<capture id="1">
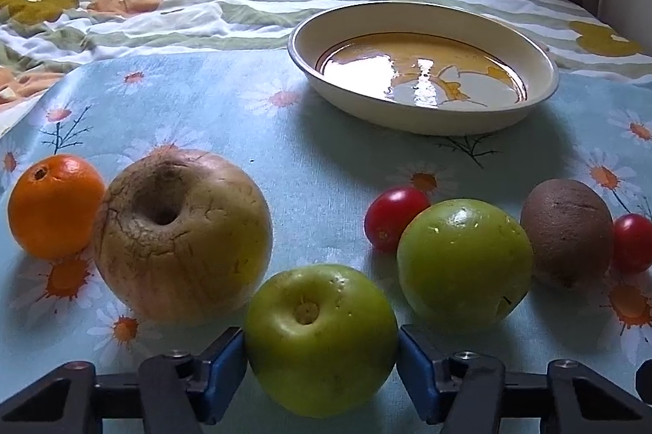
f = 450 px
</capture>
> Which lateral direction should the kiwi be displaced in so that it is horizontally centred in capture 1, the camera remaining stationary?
left
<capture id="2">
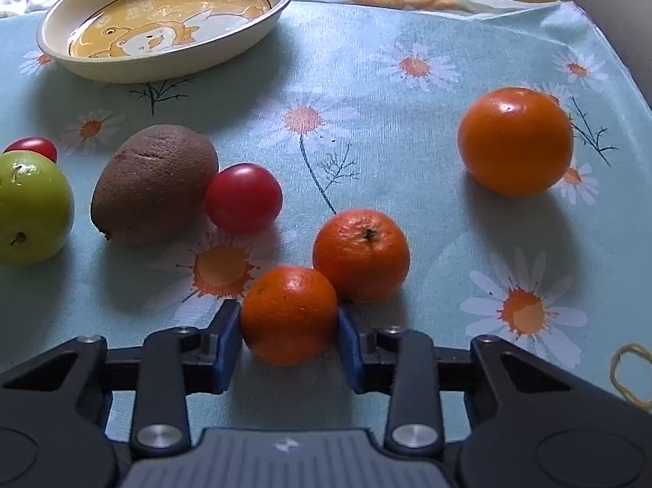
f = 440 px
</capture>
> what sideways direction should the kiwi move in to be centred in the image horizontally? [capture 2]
right
